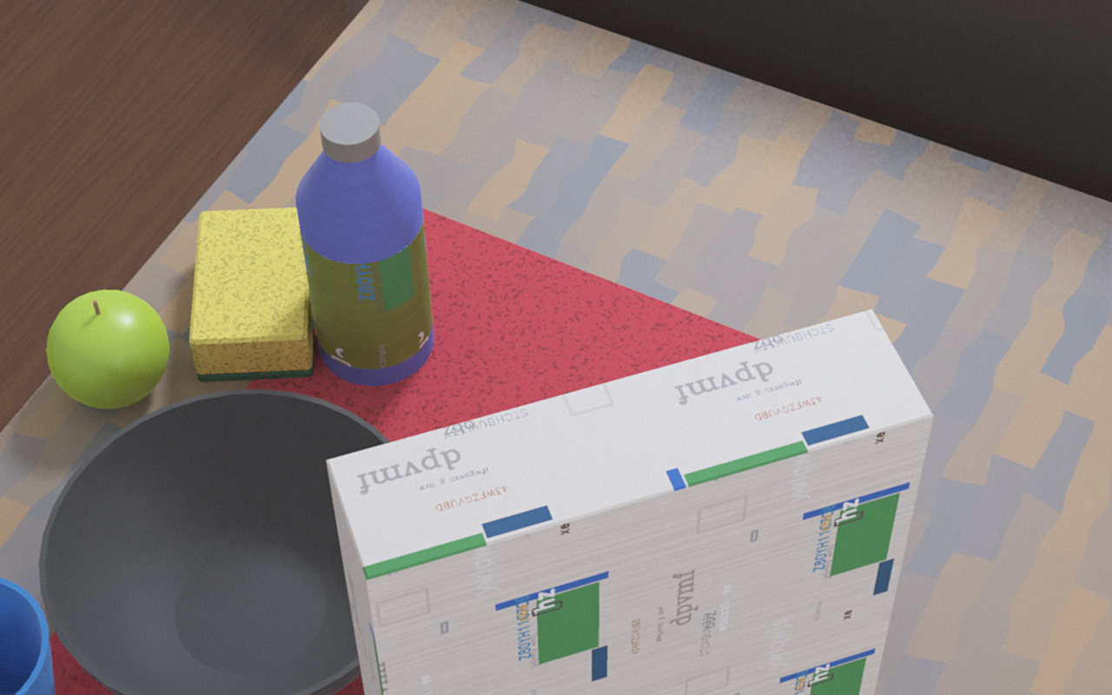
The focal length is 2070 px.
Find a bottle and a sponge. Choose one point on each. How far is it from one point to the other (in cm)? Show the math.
Bottle: at (365, 253), depth: about 106.3 cm
Sponge: at (251, 297), depth: about 114.2 cm
Gap in the image plane: about 7.3 cm
Depth gap = 114.2 - 106.3 = 7.9 cm
Distance = sqrt(gap in the image plane^2 + depth gap^2) = sqrt(7.3^2 + 7.9^2) = 10.8 cm
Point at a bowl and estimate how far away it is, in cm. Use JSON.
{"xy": [208, 550], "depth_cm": 107.4}
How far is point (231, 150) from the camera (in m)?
2.143
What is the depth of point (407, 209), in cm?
106.3
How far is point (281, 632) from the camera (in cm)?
104.4
